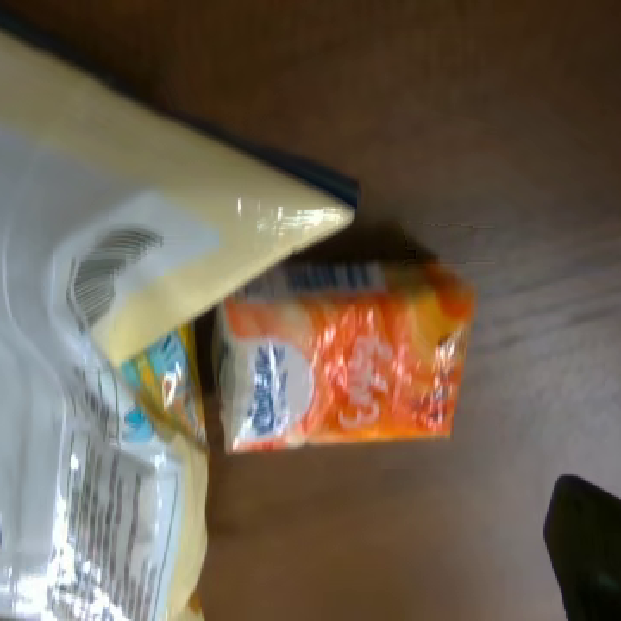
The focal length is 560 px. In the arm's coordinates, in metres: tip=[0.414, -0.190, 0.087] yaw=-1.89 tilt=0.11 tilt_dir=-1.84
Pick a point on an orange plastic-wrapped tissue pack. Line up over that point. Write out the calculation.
Orange plastic-wrapped tissue pack: pixel (340, 335)
Spot straight below the gripper: (245, 330)
Gap right in the picture ≈ 0.027 m
Gap up in the picture ≈ -0.004 m
Picture right, in the arm's axes = (cos(yaw), sin(yaw)) = (cos(-1.89), sin(-1.89)) = (-0.314, -0.949)
Picture up, in the arm's axes = (-sin(yaw), cos(yaw)) = (0.949, -0.314)
Move = gap right * picture right + gap up * picture up = 0.027 * (-0.314, -0.949) + (-0.004) * (0.949, -0.314) = (-0.012, -0.024) m
Goal = tip + move = (0.414, -0.190) + (-0.012, -0.024) = (0.402, -0.214) m
Distance to move = sqrt((-0.012)^2 + (-0.024)^2) = 0.027 m
Already lined up (within 0.02 m)? 0.027 >= 0.02, so no
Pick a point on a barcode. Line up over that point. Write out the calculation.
Barcode: pixel (126, 244)
Spot straight below the gripper: (245, 330)
Gap right in the picture ≈ -0.025 m
Gap up in the picture ≈ 0.035 m
Picture right, in the arm's axes = (cos(yaw), sin(yaw)) = (cos(-1.89), sin(-1.89)) = (-0.314, -0.949)
Picture up, in the arm's axes = (-sin(yaw), cos(yaw)) = (0.949, -0.314)
Move = gap right * picture right + gap up * picture up = -0.025 * (-0.314, -0.949) + 0.035 * (0.949, -0.314) = (0.041, 0.013) m
Goal = tip + move = (0.414, -0.190) + (0.041, 0.013) = (0.455, -0.177) m
Distance to move = sqrt(0.041^2 + 0.013^2) = 0.043 m
Already lined up (within 0.02 m)? 0.043 >= 0.02, so no
